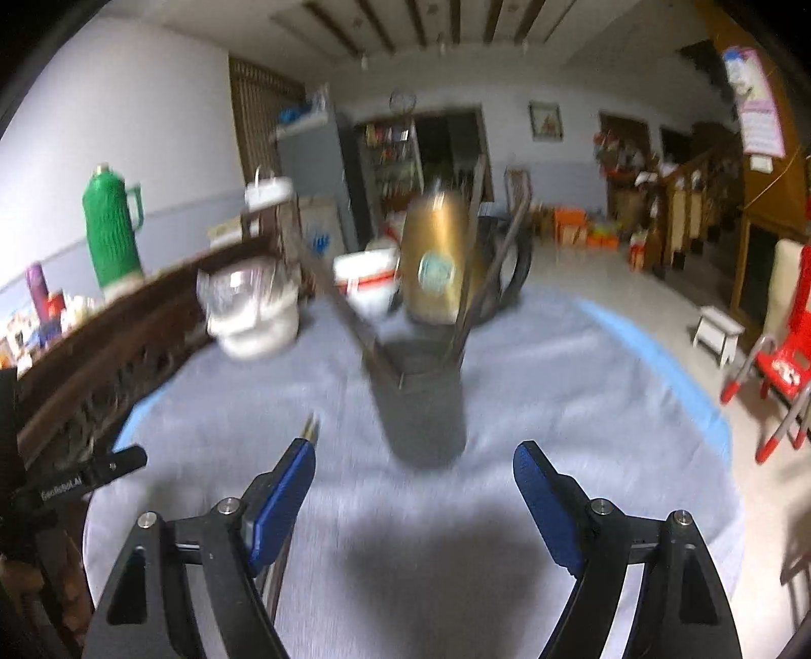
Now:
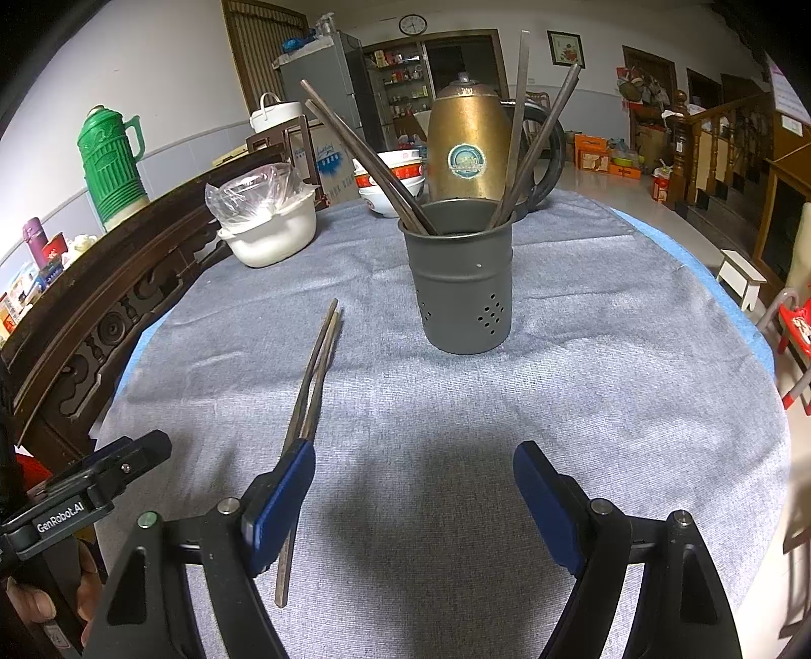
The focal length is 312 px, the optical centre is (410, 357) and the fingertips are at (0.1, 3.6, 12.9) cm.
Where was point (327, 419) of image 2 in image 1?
[303, 522]
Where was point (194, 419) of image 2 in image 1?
[186, 504]
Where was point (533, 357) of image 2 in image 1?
[481, 477]
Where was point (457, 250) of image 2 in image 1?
[411, 386]
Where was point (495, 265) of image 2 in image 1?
[445, 398]
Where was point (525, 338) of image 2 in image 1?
[476, 457]
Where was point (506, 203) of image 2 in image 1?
[458, 334]
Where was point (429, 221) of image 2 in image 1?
[388, 354]
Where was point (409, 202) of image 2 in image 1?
[372, 340]
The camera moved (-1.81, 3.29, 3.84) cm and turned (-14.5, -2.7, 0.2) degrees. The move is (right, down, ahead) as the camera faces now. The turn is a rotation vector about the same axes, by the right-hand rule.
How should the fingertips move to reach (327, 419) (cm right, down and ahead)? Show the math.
Same point in image 1: (303, 522)
Lens distortion: too large to triangulate
Depth by eye ≈ 21.5 cm
Right of the camera ≈ -5.9 cm
Down from the camera ≈ 4.4 cm
From the fingertips = (right, down, depth) − fingertips = (-5.9, 4.4, 21.5) − (0.1, 3.6, 12.9) = (-6.0, 0.8, 8.6) cm
Between the fingers? no
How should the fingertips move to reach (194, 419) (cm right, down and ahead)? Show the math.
Same point in image 1: (186, 504)
Lens distortion: too large to triangulate
Depth by eye ≈ 23.8 cm
Right of the camera ≈ -20.2 cm
Down from the camera ≈ 5.8 cm
From the fingertips = (right, down, depth) − fingertips = (-20.2, 5.8, 23.8) − (0.1, 3.6, 12.9) = (-20.3, 2.2, 10.9) cm
Between the fingers? no
